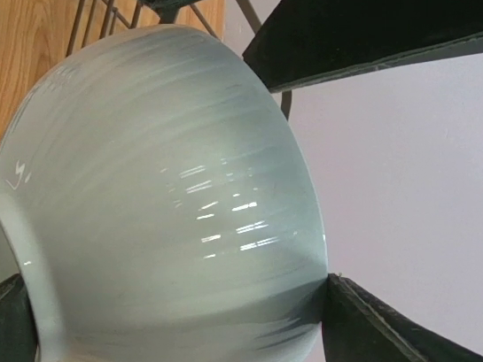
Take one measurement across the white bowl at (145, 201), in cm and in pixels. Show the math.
Physical size ≈ 7.2 cm
Edges: (28, 289), (300, 153)
Apparent size = √((300 − 28)² + (289 − 153)²) = 304 px
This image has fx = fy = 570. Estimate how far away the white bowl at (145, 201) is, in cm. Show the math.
Depth = focal length × physical size / apparent size = 570 × 7.2 / 304 = 13.5 cm
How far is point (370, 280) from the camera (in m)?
0.645
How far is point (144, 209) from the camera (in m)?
0.127
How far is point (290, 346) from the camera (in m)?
0.142
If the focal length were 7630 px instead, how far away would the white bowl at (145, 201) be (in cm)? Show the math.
Depth = focal length × physical size / apparent size = 7630 × 7.2 / 304 = 180.7 cm
